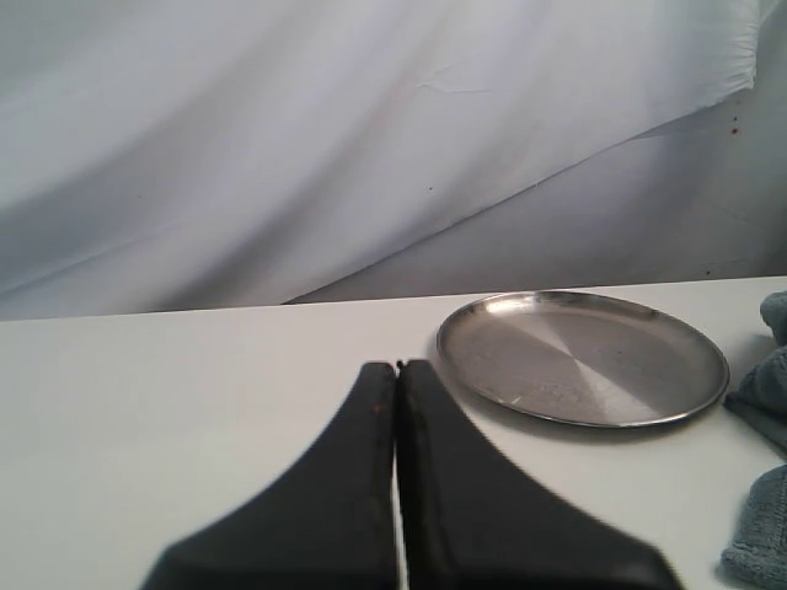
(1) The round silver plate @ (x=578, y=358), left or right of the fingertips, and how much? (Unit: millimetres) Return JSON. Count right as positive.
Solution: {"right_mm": 135}
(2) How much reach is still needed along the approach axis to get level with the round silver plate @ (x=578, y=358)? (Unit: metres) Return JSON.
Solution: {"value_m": 0.291}
